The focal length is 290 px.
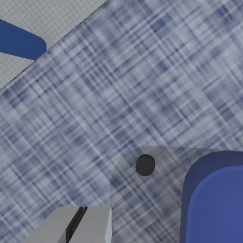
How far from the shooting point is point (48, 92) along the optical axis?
264mm

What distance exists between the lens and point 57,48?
25.9 centimetres

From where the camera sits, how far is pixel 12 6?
1.115m

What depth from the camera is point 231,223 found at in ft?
0.820

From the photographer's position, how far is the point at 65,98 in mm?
263

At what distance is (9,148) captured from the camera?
0.900ft
